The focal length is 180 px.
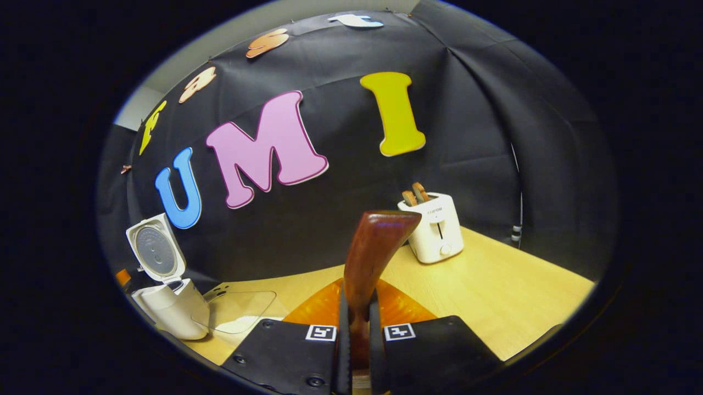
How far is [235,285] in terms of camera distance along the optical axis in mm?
569

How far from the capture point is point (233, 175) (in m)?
0.438

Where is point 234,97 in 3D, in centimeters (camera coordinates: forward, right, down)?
(38.3, -40.0, -40.0)

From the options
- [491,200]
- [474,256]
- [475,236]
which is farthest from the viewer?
[491,200]

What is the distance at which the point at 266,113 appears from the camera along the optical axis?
406mm

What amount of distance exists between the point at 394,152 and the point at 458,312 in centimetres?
47.3

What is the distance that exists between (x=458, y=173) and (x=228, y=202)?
0.742 m

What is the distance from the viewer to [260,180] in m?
0.454

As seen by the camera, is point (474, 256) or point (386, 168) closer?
point (474, 256)

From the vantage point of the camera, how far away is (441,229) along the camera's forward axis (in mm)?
358

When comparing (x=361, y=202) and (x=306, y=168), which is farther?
(x=361, y=202)

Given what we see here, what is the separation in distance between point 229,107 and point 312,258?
662 mm

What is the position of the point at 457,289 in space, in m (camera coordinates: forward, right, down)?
(0.258, 0.201, 0.193)

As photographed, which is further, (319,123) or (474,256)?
(319,123)

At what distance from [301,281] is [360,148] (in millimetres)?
528

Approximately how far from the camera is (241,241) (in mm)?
507

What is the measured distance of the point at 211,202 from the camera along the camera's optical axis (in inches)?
17.66

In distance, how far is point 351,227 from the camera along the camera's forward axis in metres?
0.543

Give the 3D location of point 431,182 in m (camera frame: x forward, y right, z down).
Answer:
(0.521, 0.247, -0.073)

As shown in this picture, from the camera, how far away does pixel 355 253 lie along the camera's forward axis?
0.087m

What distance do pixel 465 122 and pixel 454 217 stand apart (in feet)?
1.173

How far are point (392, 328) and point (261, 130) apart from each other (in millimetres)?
547

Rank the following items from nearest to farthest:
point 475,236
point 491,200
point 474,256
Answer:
point 474,256 → point 475,236 → point 491,200
